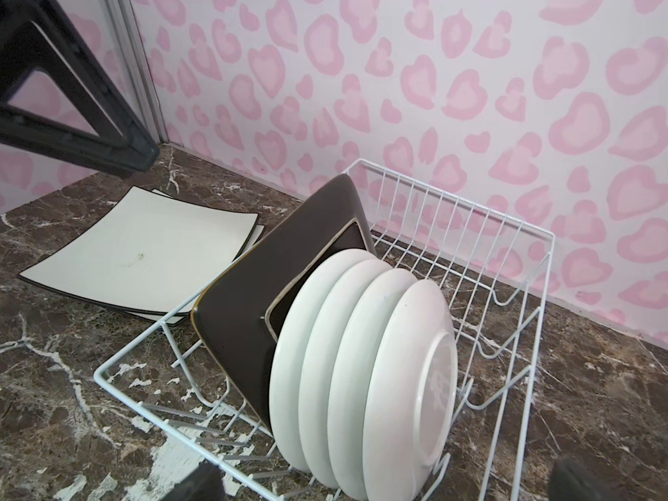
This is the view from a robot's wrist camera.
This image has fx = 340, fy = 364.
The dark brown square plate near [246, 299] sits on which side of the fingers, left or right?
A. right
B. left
B
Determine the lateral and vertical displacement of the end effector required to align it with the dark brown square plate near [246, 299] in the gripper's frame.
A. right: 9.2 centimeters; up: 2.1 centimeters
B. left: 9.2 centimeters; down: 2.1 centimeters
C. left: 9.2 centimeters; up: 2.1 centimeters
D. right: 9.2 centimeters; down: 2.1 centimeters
B
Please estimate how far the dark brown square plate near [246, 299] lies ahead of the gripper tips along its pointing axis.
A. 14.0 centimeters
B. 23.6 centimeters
A
